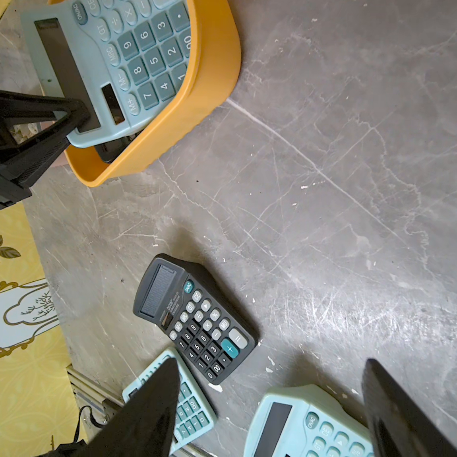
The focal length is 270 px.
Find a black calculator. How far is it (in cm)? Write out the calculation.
Position in the image: (180, 300)
Edge pixels: (147, 270), (244, 358)
Span in the image = √((244 − 147)² + (358 − 270)²) = 131 px
Physical span ≈ 14.8 cm
Depth = focal length × physical span ÷ span in the image = 270 × 14.8 ÷ 131 = 30.5 cm
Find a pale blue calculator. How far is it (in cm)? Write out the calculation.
Position in the image: (302, 424)
Edge pixels: (252, 420), (356, 420)
Span in the image = 356 − 252 = 104 px
Physical span ≈ 9.7 cm
Depth = focal length × physical span ÷ span in the image = 270 × 9.7 ÷ 104 = 25.2 cm
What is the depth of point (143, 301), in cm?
34.0
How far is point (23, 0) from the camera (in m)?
0.44
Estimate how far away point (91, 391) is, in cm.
66.3
